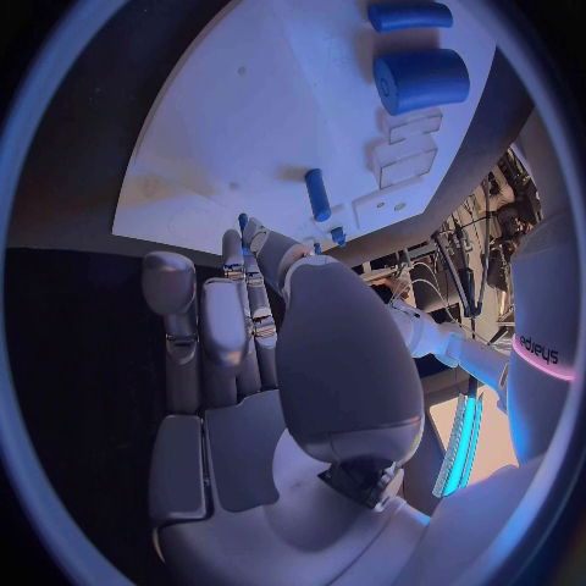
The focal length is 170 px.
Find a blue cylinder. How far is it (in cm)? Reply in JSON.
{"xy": [320, 206], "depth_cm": 12.9}
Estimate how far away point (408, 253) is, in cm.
120.7
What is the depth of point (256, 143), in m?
0.11
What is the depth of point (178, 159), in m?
0.09
